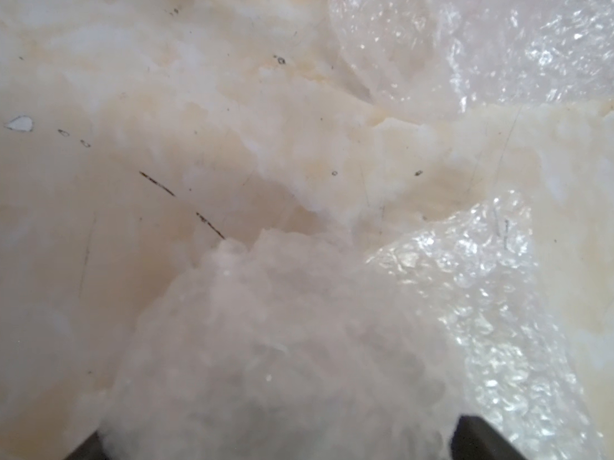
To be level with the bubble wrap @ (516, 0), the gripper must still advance 88 millimeters.
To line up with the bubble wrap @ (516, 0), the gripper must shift right.
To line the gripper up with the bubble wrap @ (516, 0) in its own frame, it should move 79 millimeters to the right and 95 millimeters up.
